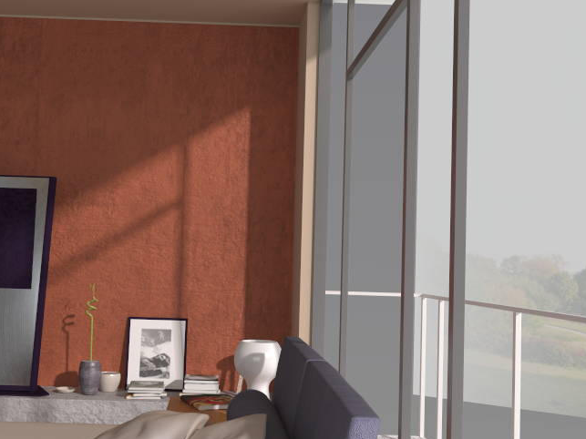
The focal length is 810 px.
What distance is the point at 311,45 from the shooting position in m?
5.84

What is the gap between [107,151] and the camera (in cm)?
623

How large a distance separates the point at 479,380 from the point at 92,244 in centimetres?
1813

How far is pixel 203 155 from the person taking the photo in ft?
20.7

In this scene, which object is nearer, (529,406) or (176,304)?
(176,304)

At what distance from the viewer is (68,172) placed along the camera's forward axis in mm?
6197

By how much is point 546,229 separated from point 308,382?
806 inches

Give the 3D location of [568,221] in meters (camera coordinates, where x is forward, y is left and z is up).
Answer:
(21.50, -7.08, -0.06)

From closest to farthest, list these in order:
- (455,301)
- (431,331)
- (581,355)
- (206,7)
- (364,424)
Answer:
(364,424)
(455,301)
(206,7)
(581,355)
(431,331)

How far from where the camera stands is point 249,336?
247 inches

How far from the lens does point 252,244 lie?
631 centimetres

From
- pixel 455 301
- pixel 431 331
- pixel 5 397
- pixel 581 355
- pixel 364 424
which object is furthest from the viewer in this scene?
pixel 431 331

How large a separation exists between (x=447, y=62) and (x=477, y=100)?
1.51 metres

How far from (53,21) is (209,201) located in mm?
1880

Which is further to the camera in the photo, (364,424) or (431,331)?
(431,331)

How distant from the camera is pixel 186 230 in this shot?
626 cm

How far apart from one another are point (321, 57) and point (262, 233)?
1.43m

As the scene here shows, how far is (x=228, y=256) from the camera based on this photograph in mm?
6282

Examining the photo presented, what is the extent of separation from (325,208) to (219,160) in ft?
3.45

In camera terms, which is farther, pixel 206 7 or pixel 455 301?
pixel 206 7

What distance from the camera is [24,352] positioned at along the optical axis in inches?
222

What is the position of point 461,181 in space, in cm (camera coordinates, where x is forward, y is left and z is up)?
(259, -53, 12)

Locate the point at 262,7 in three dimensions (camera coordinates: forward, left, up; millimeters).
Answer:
(6001, 226, 1570)
